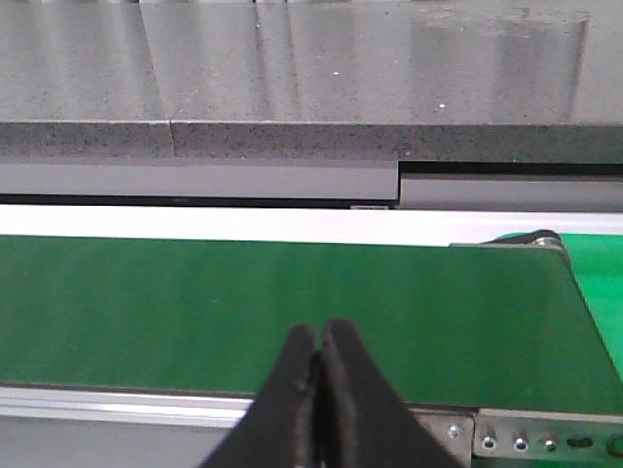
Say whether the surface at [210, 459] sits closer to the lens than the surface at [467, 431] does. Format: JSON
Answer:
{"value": true}
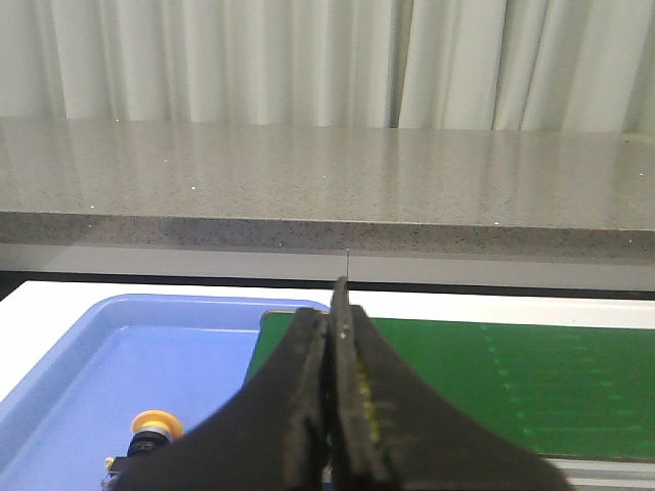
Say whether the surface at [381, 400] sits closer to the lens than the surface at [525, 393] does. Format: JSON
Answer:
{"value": true}
